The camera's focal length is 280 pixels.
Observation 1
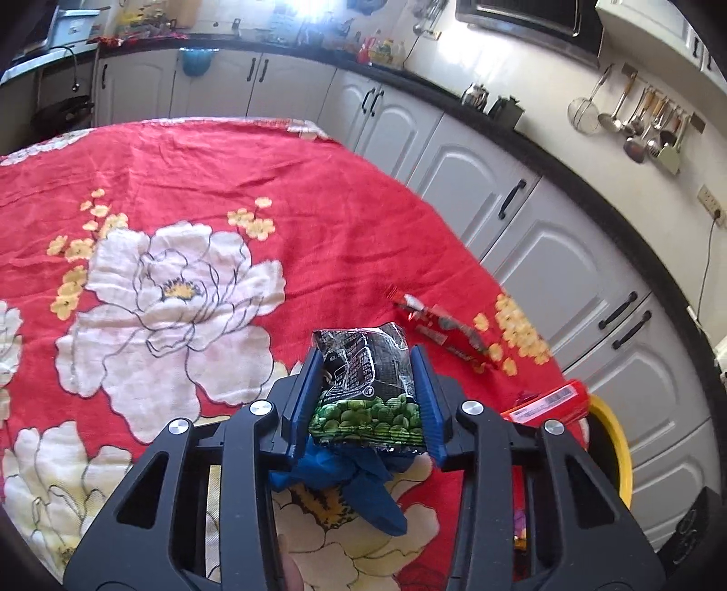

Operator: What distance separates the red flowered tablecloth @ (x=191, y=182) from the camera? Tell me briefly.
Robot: 9.2 inches.
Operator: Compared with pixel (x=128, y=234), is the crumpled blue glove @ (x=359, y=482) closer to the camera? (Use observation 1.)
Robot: Yep.
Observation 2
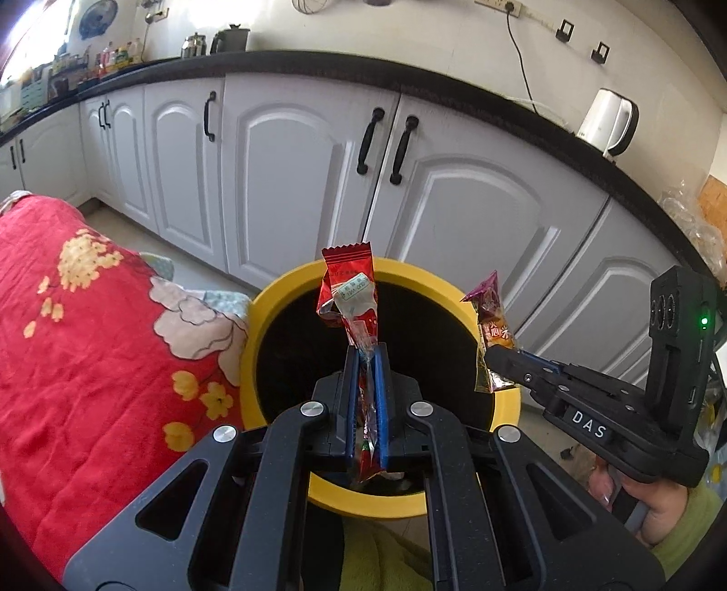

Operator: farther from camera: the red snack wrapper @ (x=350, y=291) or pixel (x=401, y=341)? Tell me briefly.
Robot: Pixel (x=401, y=341) is further.
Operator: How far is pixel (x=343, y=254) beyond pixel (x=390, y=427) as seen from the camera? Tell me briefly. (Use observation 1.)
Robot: About 5.9 inches.
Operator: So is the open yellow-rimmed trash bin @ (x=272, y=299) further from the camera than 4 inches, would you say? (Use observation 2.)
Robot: Yep.
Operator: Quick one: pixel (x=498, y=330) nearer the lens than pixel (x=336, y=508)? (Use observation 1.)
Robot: Nope.
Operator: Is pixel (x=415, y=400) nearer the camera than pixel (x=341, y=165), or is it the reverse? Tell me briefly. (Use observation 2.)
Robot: pixel (x=415, y=400)
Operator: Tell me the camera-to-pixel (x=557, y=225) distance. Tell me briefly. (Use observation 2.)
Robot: Around 15.4 inches.
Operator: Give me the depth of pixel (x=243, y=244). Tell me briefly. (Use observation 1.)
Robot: I'd estimate 8.1 inches.
